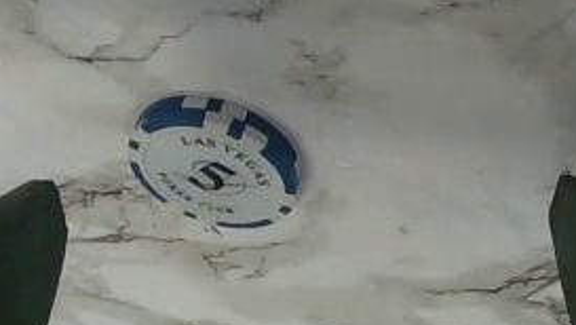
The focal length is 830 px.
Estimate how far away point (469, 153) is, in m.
0.173
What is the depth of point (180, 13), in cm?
16.2
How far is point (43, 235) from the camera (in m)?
0.135
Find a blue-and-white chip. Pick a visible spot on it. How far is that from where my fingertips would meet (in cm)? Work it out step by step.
Where the fingertips would meet: at (307, 196), depth ≈ 14.9 cm
Blue-and-white chip: at (205, 155), depth ≈ 18.4 cm
Ahead = object depth - fingertip depth = 18.4 - 14.9 = 3.5 cm
Right of the fingertips ≈ -2.4 cm
Down from the fingertips ≈ -0.5 cm
Distance = sqrt(ahead^2 + right^2 + down^2) = sqrt(3.5^2 + (-2.4)^2 + (-0.5)^2) = 4.3 cm
